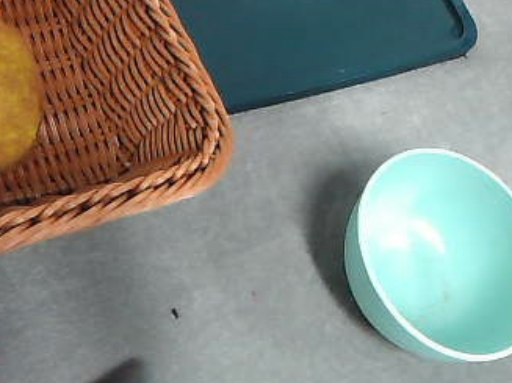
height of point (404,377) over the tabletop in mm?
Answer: 0 millimetres
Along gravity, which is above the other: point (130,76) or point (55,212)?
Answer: point (55,212)
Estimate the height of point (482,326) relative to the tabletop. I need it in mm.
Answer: 28 millimetres
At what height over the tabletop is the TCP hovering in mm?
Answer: 230 millimetres
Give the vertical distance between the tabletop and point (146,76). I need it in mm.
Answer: 43 millimetres
